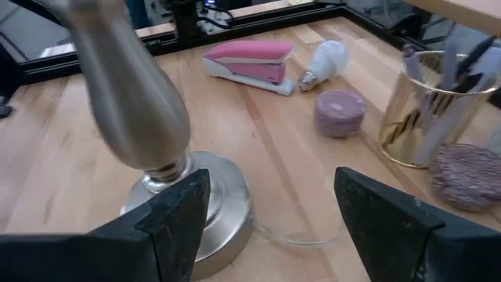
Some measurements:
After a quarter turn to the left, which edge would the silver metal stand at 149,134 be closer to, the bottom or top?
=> Bottom.
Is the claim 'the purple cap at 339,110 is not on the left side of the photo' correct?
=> Yes.
